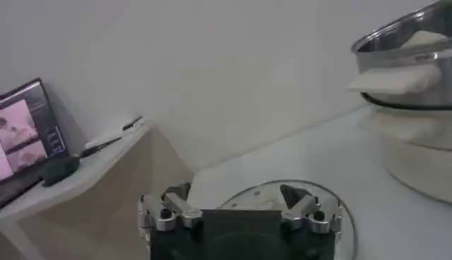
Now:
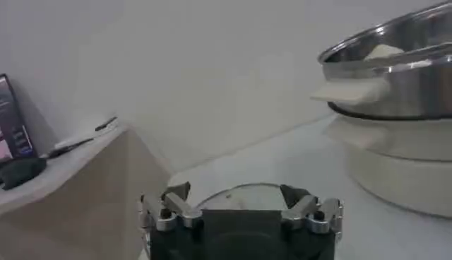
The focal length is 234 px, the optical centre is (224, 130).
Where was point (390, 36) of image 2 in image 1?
[432, 21]
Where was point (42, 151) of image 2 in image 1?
[73, 151]
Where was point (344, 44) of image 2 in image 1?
[378, 32]
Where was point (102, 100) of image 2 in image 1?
[127, 100]
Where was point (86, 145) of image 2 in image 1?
[114, 145]
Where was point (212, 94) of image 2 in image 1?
[236, 91]
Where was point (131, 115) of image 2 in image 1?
[156, 114]
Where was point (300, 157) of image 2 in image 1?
[329, 153]
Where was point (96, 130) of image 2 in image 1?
[123, 129]
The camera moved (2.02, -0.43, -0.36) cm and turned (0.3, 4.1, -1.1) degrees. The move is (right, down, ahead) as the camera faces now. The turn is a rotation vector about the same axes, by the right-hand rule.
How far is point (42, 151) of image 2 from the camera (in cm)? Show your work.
Same point in image 1: (73, 151)
Lens distortion: small
With the camera's turn undone = (73, 151) rotated by (-0.3, -4.1, 1.1) degrees = (48, 150)
Disparity in x = 48 - 42 = 6 px, too small to triangulate
Depth by eye ~ 69.1 cm
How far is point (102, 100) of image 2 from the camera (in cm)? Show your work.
Same point in image 1: (127, 100)
Lens distortion: small
With the camera's turn undone = (127, 100) rotated by (-0.3, -4.1, 1.1) degrees = (107, 98)
Disparity in x = 107 - 102 = 5 px, too small to triangulate
Depth by eye ~ 65.1 cm
